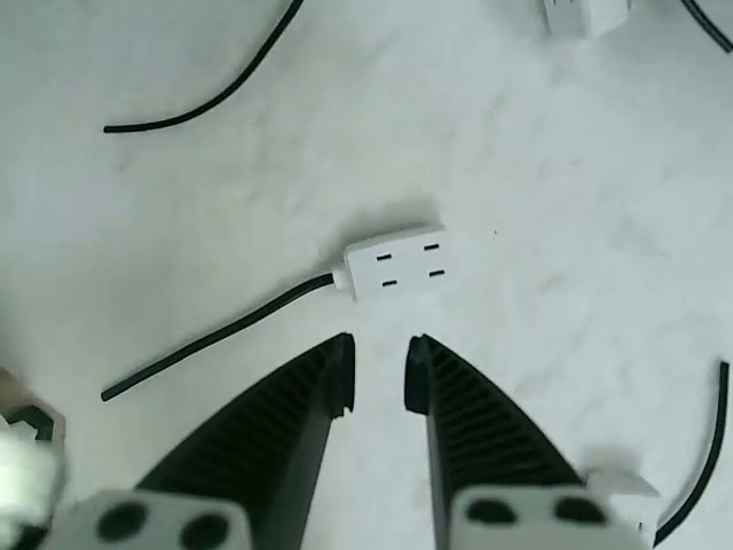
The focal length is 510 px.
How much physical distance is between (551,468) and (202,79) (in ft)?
0.726

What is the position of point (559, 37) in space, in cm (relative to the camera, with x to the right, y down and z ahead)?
(8.3, -10.8, 23.4)

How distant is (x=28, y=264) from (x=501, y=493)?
9.95 inches

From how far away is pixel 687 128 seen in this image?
0.245 meters

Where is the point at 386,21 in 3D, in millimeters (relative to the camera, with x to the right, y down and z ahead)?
(4, -115, 234)

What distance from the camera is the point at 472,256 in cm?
25.2

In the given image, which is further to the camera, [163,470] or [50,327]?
[50,327]

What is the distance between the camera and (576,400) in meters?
0.265

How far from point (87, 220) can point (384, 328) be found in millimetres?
150

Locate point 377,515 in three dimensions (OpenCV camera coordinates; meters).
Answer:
(0.000, 0.125, 0.271)

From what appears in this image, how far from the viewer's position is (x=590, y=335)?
26.0 cm

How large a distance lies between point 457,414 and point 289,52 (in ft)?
0.635

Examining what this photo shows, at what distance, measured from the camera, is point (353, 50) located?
0.235 metres

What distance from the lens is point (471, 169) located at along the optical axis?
24.5 centimetres

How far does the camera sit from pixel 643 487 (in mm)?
258

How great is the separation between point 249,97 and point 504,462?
0.670ft

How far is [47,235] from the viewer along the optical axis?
0.804 ft

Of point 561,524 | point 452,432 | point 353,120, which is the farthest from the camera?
point 353,120

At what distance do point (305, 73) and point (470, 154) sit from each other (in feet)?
0.278

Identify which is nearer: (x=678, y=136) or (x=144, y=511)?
(x=144, y=511)

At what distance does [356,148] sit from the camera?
0.794 ft

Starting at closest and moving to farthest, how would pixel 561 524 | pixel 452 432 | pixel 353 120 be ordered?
pixel 561 524, pixel 452 432, pixel 353 120
